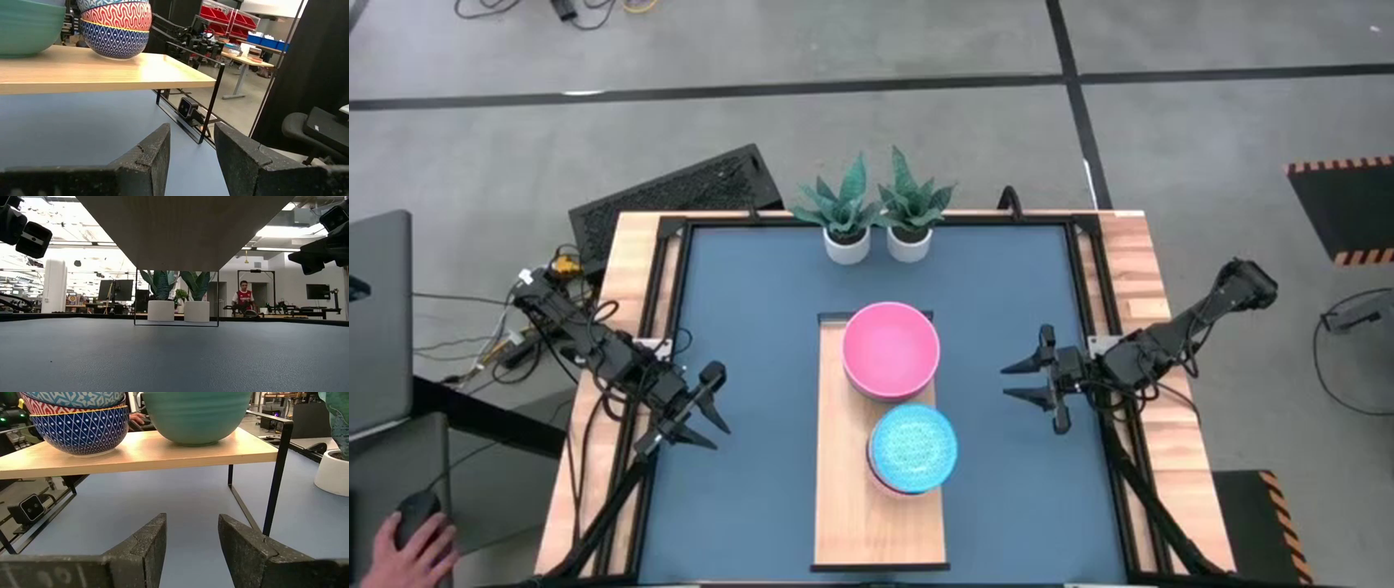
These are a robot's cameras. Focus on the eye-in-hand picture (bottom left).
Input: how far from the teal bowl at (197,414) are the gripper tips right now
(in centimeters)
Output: My estimate: 15.5 centimeters.
